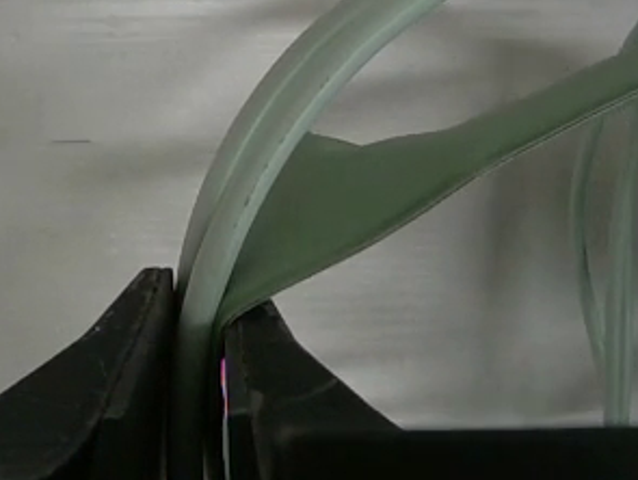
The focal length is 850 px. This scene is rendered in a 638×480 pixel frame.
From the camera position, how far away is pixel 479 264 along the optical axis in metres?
0.256

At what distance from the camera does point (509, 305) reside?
263 mm

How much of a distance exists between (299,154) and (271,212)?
12mm

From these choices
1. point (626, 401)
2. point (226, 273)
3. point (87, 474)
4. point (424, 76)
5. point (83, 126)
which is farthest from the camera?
point (626, 401)

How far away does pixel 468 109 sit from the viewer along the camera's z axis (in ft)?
0.800

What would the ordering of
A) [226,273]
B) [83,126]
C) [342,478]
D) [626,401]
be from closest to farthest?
1. [342,478]
2. [226,273]
3. [83,126]
4. [626,401]

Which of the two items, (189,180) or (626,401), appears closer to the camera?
(189,180)

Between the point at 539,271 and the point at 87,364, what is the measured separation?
18.9 centimetres

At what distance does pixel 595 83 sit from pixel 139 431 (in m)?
0.098

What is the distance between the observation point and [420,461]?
3.5 centimetres

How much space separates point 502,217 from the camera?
0.837 ft

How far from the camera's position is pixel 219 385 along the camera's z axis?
124mm

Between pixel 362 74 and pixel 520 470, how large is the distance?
0.204 metres

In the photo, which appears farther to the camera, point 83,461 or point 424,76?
point 424,76

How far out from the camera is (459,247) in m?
0.253

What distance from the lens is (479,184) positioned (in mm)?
251

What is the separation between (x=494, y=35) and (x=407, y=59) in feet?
0.089

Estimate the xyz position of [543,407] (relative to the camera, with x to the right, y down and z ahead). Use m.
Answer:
(0.070, 0.052, 0.275)

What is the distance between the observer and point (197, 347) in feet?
0.399

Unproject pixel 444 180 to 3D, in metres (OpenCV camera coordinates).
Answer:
(0.019, -0.009, 0.130)

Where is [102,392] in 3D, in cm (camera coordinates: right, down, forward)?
(-2.3, 1.6, 9.1)

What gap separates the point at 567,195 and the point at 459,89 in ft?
0.161
